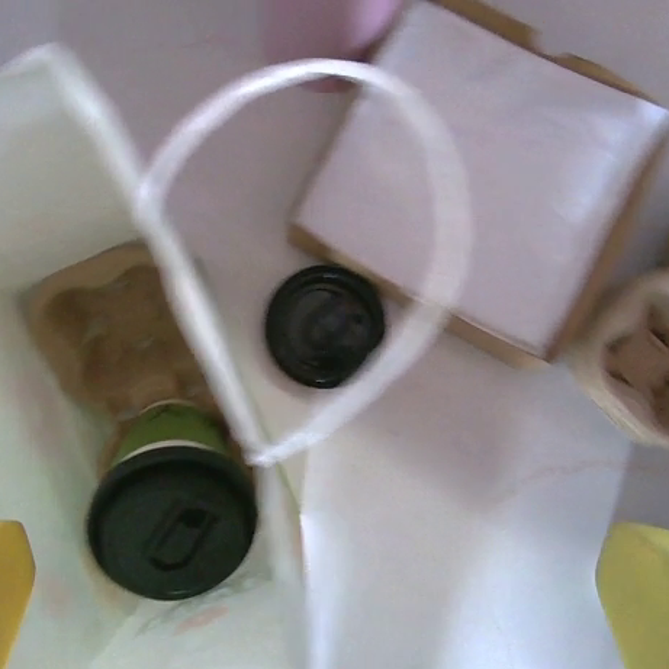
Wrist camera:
<question>Determine if the round black plastic lid at (171, 523) sits right or left of the loose round black lid at (325, 324) in the picture. Format: JSON</question>
<answer>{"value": "left"}</answer>
<question>Is the loose round black lid at (325, 324) to the right of the brown moulded pulp tray at (108, 327) or to the left of it, in the image? Format: JSON</question>
<answer>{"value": "right"}</answer>
<question>Picture the gripper moving 10 cm forward the way it points: would its fingertips end up short of the loose round black lid at (325, 324)? Format: JSON</question>
<answer>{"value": true}</answer>
<question>If the round black plastic lid at (171, 523) were pushed to the loose round black lid at (325, 324), would it move closer to the viewer or farther from the viewer? Format: JSON</question>
<answer>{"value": "farther"}</answer>
<question>The brown moulded pulp tray at (108, 327) is the goal; which way does the round black plastic lid at (171, 523) move relative to the camera: farther or closer? Format: JSON</question>
<answer>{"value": "farther"}</answer>
<question>Please state whether the round black plastic lid at (171, 523) is down or up from the brown moulded pulp tray at (108, 327) in the image frame. Format: JSON</question>
<answer>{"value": "down"}</answer>
